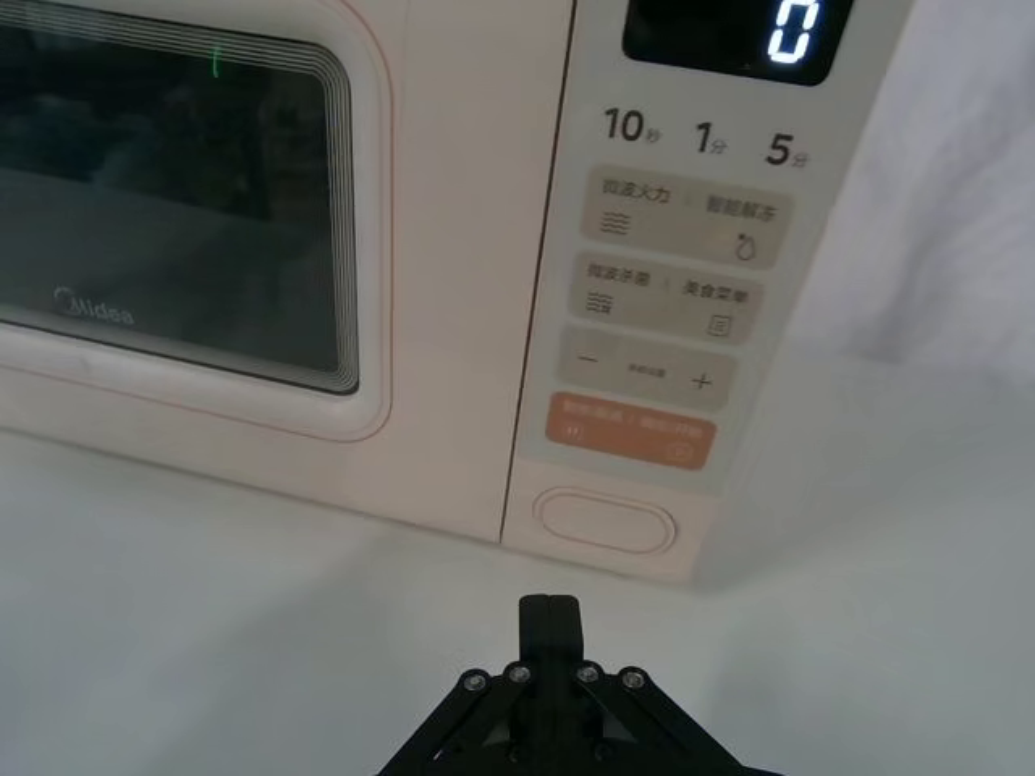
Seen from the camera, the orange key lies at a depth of 23 cm.
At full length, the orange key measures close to 6 cm.
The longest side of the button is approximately 6 cm.
